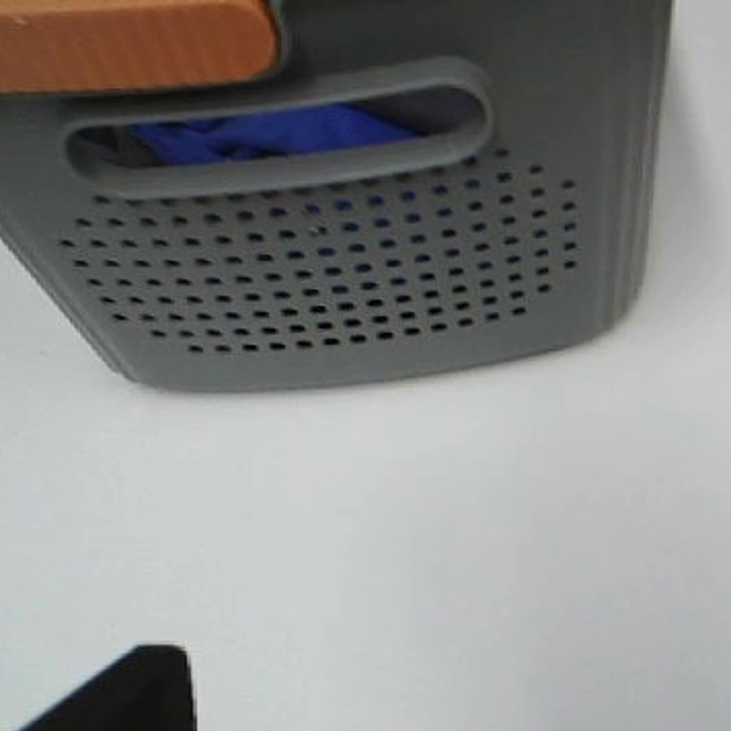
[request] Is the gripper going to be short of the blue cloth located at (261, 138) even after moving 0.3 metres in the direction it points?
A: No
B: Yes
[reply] A
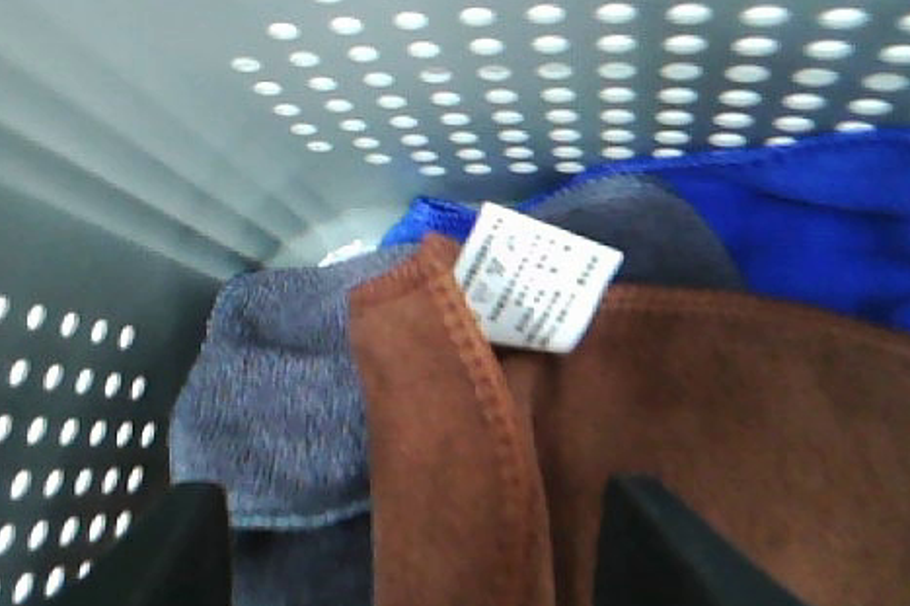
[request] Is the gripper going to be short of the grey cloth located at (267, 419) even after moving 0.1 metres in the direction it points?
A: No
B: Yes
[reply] A
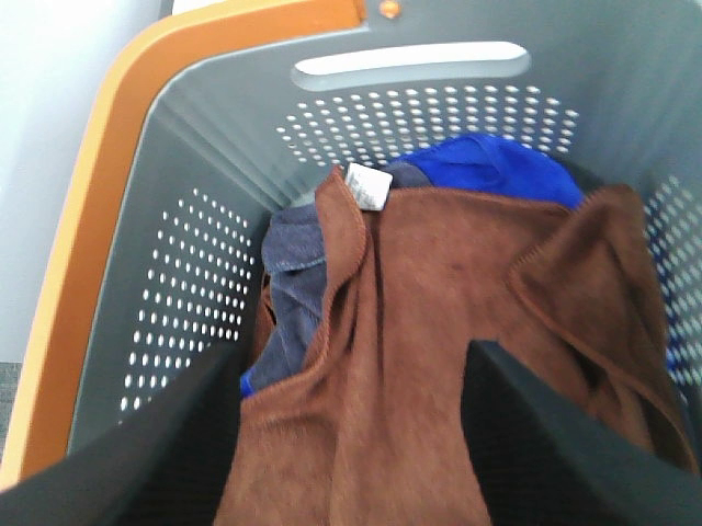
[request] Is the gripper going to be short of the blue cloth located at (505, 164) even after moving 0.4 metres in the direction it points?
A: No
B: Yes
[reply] A
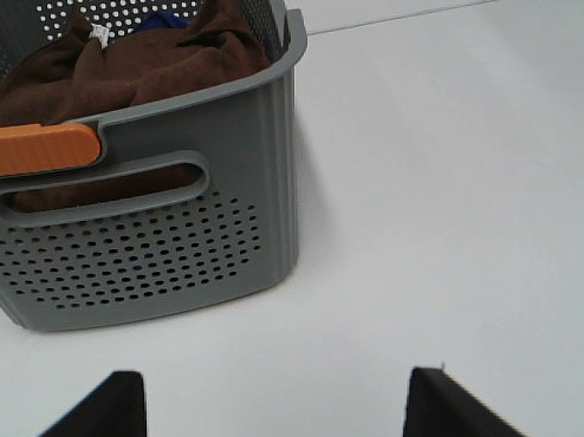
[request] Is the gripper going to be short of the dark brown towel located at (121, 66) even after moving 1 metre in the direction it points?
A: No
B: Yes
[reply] A
